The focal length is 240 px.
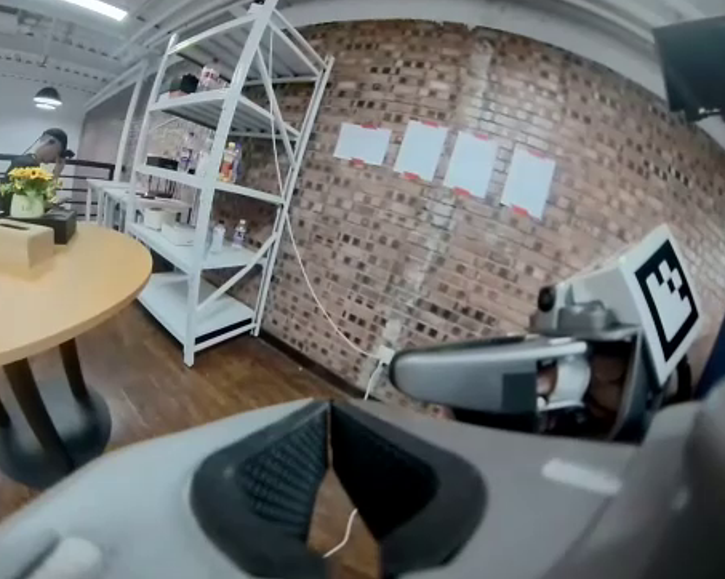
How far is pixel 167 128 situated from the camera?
1695mm

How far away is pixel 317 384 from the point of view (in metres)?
1.398

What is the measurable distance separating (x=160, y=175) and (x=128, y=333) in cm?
95.8

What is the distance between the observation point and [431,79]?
3.326ft

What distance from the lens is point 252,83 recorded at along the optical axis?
4.142ft

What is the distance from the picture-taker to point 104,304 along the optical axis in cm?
31.3

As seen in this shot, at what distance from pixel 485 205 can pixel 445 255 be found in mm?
301

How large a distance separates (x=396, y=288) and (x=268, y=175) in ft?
3.564

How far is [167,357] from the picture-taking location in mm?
1041

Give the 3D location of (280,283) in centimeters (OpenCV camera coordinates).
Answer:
(-51.9, -3.5, 148.1)

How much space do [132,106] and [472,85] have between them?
3.720 m

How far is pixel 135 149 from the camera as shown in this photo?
194.0 centimetres

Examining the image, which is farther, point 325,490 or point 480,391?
point 325,490

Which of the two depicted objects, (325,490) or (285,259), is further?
(285,259)

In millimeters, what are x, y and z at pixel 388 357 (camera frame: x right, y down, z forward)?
(146, 376, 1326)

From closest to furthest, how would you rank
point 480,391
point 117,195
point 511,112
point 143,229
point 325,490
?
point 480,391
point 325,490
point 511,112
point 143,229
point 117,195

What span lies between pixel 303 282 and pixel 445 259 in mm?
811

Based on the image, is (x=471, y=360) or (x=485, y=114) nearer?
(x=471, y=360)

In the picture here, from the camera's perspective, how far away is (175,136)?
65.74 inches

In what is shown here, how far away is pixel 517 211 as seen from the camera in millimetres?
1027

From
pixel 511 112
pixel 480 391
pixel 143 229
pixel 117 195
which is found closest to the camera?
pixel 480 391

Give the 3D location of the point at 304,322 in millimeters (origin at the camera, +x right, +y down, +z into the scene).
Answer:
(-355, 208, 1468)

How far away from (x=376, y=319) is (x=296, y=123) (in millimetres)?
1266
